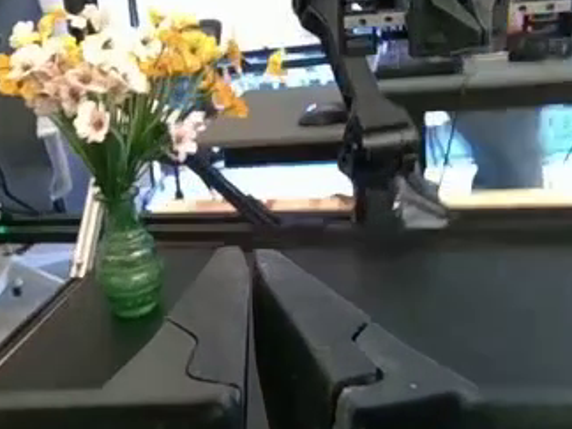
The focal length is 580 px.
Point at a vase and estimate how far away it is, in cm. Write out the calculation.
Pixel: (127, 272)
Endpoints: (128, 193), (128, 318)
Span in pixels = 318 − 193 = 125 px
True span ≈ 13.8 cm
Depth = focal length × true span ÷ span in pixels = 580 × 13.8 ÷ 125 = 64.0 cm
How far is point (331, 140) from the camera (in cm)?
106.3
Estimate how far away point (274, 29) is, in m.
3.47
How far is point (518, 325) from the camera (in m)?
0.52
